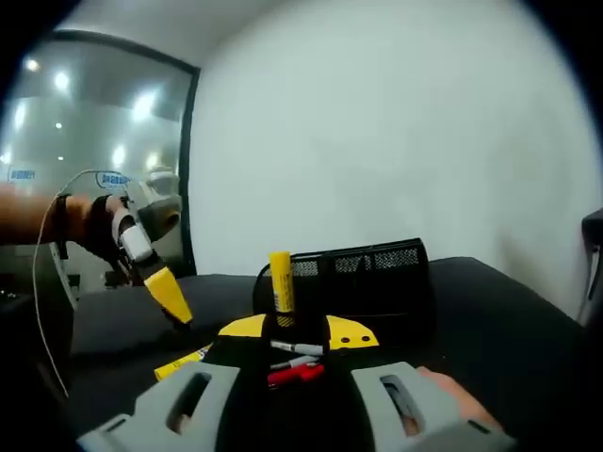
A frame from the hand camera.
Which one is deeper in the image, the surface at (277, 145) or the surface at (382, 169)? Tell me briefly. -> The surface at (277, 145), I'd say.
What depth would a depth sensor at the camera report for the surface at (252, 157)? (in inches) Tell me briefly. -> Maybe 30.1 inches.
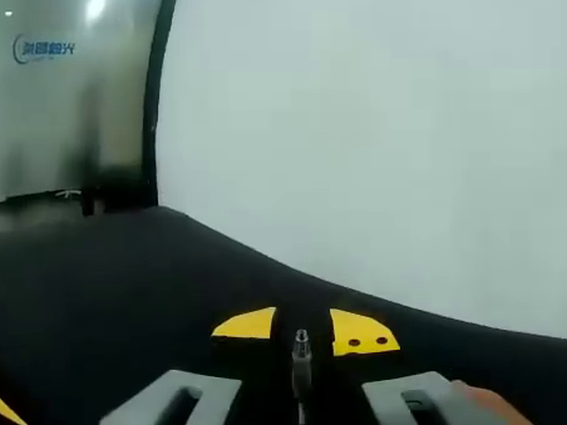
Which one is deeper in the image, the surface at (177, 124) or the surface at (212, 54)? Tell me briefly. -> The surface at (177, 124), I'd say.
What depth would a depth sensor at the camera report for the surface at (420, 28)? (in inches) Tell me briefly. -> Maybe 10.4 inches.
